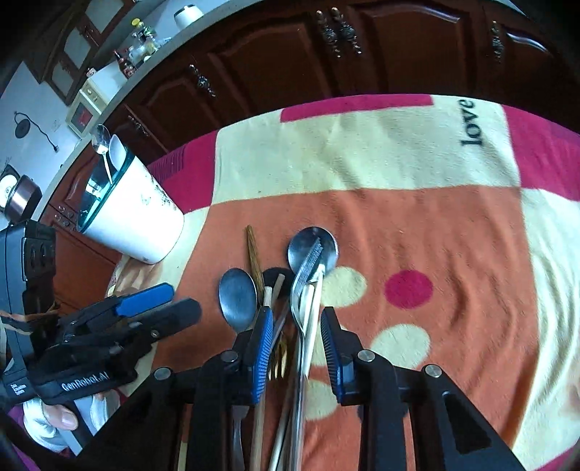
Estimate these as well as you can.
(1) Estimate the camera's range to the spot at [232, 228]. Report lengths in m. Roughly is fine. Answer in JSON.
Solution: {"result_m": 0.23}
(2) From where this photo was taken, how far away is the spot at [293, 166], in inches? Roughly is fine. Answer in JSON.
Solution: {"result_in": 8}
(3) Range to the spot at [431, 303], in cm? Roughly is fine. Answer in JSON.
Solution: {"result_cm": 13}
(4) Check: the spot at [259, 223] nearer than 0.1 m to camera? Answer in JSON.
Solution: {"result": false}
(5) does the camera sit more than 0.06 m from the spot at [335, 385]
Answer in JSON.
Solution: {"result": true}
